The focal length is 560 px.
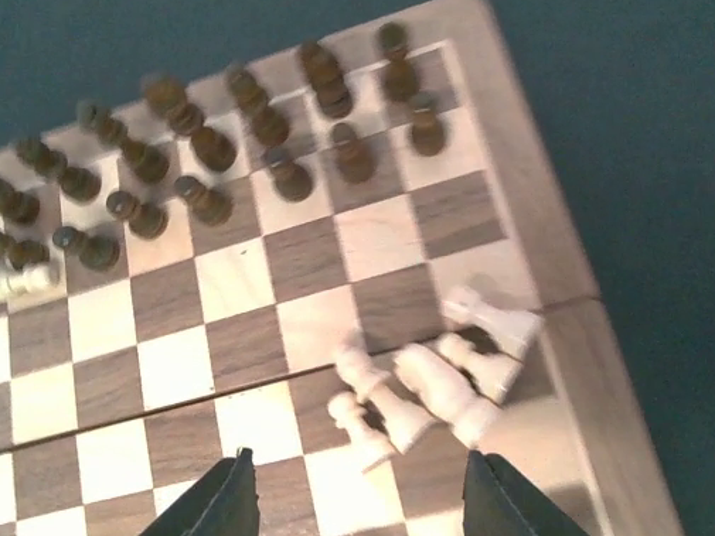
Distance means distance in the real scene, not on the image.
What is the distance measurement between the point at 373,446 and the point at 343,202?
0.096m

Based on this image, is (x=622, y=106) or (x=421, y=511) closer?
(x=421, y=511)

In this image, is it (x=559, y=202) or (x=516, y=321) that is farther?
(x=559, y=202)

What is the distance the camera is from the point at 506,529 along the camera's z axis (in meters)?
0.070

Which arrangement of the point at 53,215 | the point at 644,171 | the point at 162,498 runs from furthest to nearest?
1. the point at 53,215
2. the point at 644,171
3. the point at 162,498

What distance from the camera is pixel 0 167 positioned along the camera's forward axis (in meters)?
0.265

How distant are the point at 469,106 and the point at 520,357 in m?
0.104

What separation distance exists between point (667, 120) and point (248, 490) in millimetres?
228

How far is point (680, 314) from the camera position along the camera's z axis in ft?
0.694

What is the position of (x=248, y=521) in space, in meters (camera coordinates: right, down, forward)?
(-0.017, 0.040, 0.085)

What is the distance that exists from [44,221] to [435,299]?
0.181m

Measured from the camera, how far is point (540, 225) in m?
0.206

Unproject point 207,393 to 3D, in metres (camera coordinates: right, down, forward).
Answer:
(-0.058, 0.049, 0.212)

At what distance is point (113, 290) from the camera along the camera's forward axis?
0.233 m

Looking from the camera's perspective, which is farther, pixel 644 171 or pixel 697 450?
pixel 644 171

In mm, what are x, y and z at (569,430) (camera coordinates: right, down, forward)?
(71, 55, 185)

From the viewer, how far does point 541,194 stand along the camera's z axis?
20.9cm

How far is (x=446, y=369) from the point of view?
0.184 metres

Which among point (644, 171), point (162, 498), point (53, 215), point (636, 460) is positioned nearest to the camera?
point (636, 460)

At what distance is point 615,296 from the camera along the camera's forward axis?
21.8cm

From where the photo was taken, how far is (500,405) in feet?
0.626

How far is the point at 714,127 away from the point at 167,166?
0.756ft

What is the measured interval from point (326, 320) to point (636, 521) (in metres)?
0.124
